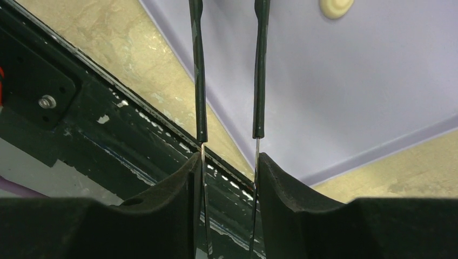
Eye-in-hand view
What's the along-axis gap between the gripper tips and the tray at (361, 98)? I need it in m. 0.076m
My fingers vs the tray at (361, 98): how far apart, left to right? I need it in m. 0.119m to the right
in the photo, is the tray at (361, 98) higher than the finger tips yes
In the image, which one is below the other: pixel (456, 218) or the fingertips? pixel (456, 218)
